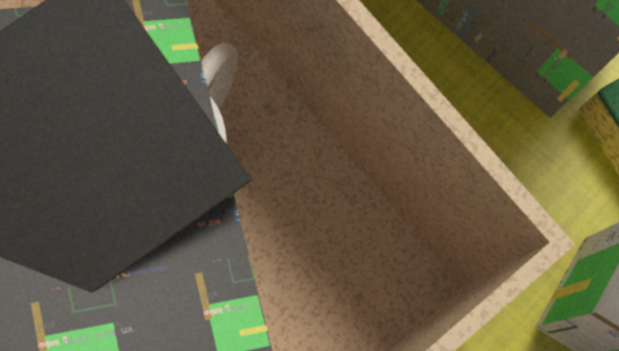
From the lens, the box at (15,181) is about 0.386m away.
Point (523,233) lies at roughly 0.388m from the camera.
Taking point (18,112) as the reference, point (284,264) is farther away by 0.147m.
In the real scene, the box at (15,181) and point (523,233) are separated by 0.211m, point to point.
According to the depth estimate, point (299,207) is 0.539m from the camera.
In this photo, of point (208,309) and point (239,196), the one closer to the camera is point (208,309).
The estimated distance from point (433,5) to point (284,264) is 0.178m.
